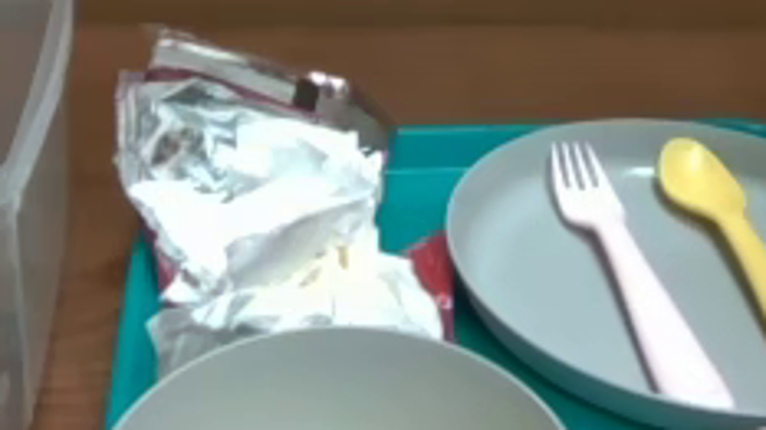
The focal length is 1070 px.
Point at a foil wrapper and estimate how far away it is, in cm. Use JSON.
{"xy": [254, 146], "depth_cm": 38.7}
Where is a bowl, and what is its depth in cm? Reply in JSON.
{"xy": [350, 388], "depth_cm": 30.3}
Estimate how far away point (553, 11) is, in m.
0.627
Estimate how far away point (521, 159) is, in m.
0.445
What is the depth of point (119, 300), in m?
0.392
